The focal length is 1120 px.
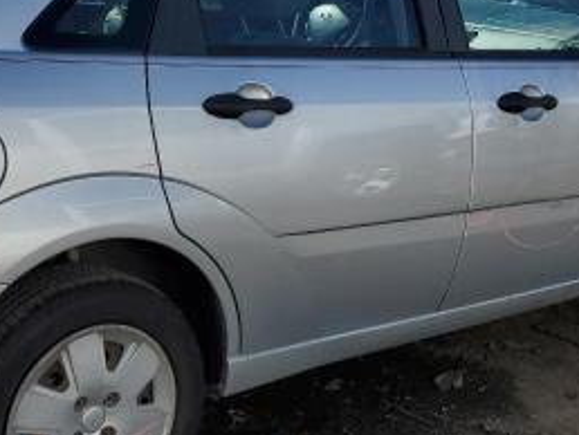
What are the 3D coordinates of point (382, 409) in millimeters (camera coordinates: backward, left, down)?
(-3773, -305, 637)

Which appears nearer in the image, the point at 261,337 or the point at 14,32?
the point at 14,32

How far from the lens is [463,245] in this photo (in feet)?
11.4

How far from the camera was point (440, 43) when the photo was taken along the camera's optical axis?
132 inches

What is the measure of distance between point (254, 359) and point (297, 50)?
0.85m

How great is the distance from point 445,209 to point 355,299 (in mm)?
379

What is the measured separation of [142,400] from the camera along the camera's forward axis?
113 inches

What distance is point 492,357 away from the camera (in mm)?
4291

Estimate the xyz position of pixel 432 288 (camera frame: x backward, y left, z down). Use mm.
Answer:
(-3481, -429, 216)

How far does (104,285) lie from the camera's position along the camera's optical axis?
8.70 ft

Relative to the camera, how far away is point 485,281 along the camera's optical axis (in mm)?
3650

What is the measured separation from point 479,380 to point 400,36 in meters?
1.39

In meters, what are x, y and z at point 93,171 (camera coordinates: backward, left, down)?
(-2.55, 0.45, -0.11)

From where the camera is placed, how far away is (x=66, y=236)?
251cm

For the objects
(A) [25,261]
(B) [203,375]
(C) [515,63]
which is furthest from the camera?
(C) [515,63]

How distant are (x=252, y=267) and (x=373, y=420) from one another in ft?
3.24

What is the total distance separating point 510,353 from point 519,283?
631mm

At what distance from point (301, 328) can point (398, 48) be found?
85 centimetres

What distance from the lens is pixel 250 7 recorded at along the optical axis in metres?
3.01

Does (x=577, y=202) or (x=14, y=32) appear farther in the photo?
(x=577, y=202)

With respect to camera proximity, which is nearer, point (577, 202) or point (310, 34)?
point (310, 34)

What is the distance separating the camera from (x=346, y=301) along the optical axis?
3250 millimetres

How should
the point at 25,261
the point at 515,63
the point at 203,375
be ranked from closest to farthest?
the point at 25,261, the point at 203,375, the point at 515,63
